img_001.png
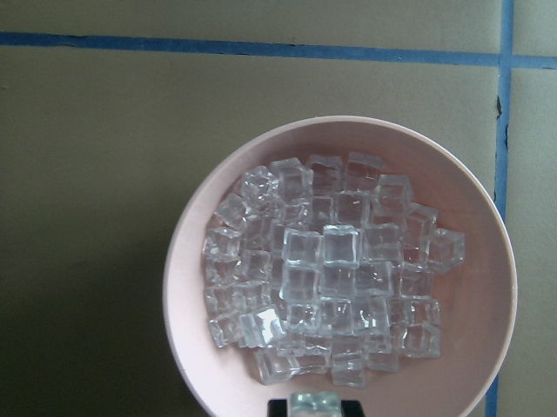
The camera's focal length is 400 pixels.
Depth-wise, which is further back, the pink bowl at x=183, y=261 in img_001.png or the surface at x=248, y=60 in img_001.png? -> surface at x=248, y=60 in img_001.png
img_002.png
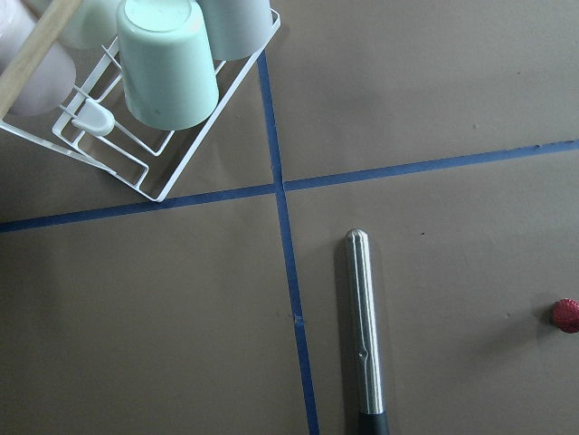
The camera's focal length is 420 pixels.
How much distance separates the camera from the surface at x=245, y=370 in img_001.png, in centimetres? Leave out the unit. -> 27.9
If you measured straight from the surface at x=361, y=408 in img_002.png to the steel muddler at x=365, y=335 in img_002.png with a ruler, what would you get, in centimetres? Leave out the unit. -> 6.8
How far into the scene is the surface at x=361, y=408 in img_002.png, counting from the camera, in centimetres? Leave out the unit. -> 39.8
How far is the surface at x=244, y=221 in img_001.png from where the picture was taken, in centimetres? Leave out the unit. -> 27.0
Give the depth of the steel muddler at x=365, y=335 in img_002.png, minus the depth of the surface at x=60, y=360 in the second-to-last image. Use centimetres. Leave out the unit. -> 8.2
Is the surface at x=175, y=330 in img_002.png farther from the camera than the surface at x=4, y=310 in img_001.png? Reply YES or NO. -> YES.
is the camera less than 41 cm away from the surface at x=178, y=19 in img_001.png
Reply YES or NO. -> YES.
